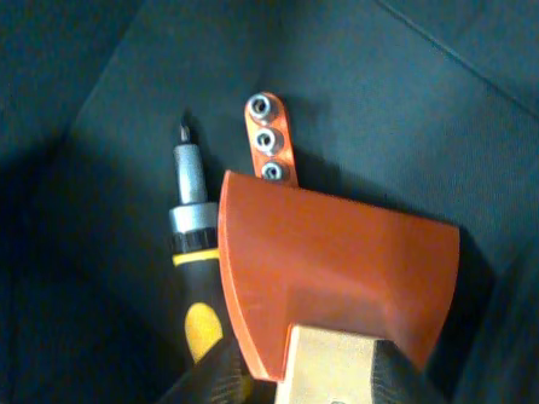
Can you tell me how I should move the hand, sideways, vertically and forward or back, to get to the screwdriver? 4.5 centimeters left, 0.6 centimeters up and 7.0 centimeters forward.
